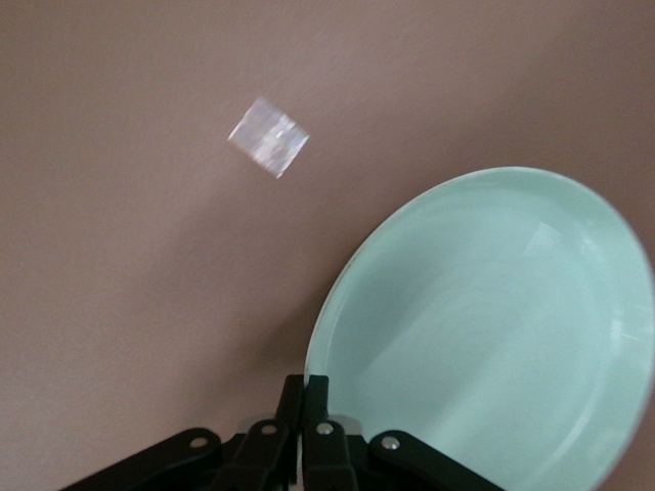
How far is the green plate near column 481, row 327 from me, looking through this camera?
19.6 cm
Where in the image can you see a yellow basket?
I don't see a yellow basket.
